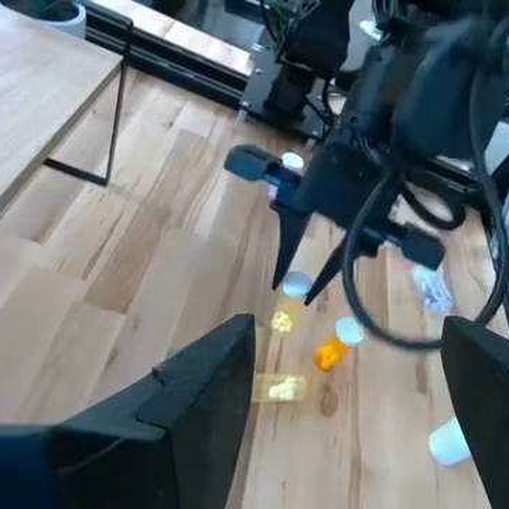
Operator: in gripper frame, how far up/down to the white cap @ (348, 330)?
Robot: down by 5.8 inches
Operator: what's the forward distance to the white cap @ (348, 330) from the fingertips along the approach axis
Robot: roughly 10.7 inches
